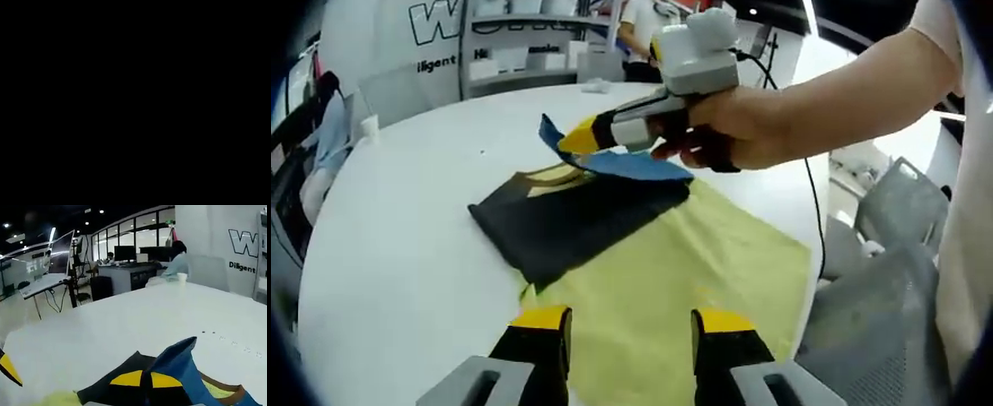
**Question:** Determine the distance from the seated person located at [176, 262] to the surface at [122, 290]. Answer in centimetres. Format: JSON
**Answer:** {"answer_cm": 107}

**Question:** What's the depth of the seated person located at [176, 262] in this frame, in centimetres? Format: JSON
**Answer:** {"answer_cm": 185}

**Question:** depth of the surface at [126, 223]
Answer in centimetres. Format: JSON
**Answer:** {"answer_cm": 424}

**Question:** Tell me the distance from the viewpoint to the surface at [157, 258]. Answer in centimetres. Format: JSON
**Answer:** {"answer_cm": 277}

